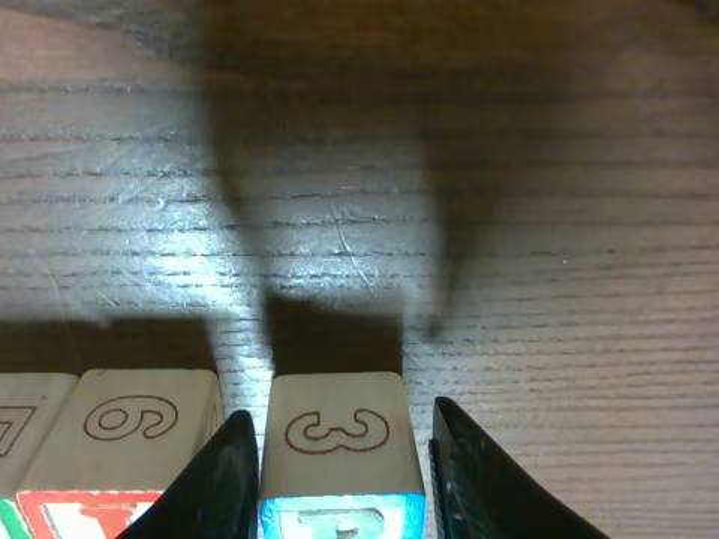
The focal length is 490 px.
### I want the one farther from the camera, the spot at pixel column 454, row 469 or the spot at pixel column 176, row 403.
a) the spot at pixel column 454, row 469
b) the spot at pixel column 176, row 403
b

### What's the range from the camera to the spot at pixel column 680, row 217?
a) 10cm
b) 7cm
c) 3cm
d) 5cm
a

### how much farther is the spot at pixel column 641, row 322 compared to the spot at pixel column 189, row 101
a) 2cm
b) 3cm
b

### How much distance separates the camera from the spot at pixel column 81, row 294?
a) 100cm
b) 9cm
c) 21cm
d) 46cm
b

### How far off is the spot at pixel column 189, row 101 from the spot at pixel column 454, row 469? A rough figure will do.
7cm

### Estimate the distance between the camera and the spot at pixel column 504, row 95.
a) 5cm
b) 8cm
b

